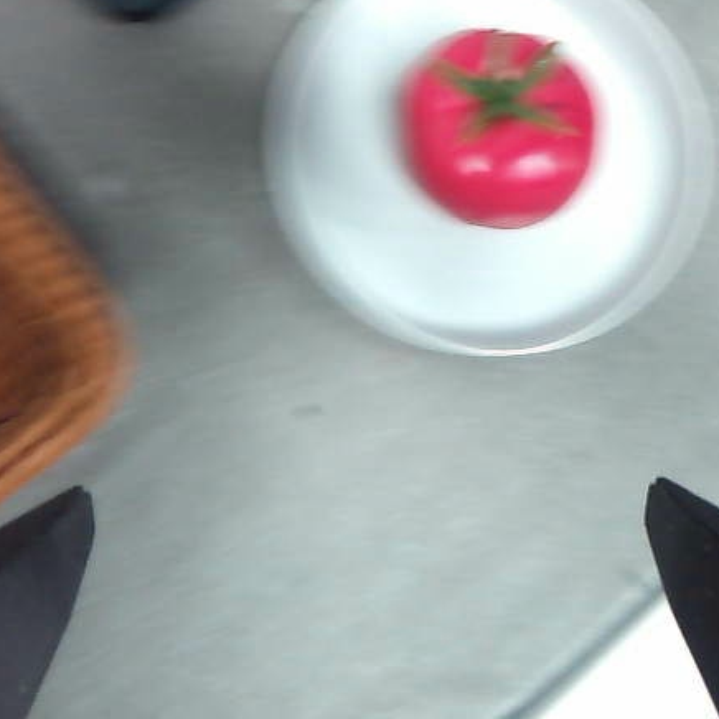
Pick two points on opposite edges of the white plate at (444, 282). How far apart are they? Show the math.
Real size: about 20.5 cm
Opposite edges: (266, 147), (711, 147)
Size in pixels = 711 - 266 = 445 px
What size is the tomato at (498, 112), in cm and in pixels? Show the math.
Real size: about 7.9 cm
Opposite edges: (498, 32), (498, 226)
Size in pixels = 226 - 32 = 194 px
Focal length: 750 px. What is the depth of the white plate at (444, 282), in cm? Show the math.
Distance from the camera = focal length * real size / size in pixels = 750 * 20.5 / 445 = 34.6 cm
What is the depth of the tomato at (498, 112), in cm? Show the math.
Distance from the camera = focal length * real size / size in pixels = 750 * 7.9 / 194 = 30.5 cm
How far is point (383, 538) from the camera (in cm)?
33.3
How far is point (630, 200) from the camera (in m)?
0.347
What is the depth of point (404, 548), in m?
0.333
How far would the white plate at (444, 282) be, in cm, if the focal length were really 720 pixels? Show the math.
Distance from the camera = focal length * real size / size in pixels = 720 * 20.5 / 445 = 33.2 cm
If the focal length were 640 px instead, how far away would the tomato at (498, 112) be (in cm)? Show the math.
Distance from the camera = focal length * real size / size in pixels = 640 * 7.9 / 194 = 26.1 cm
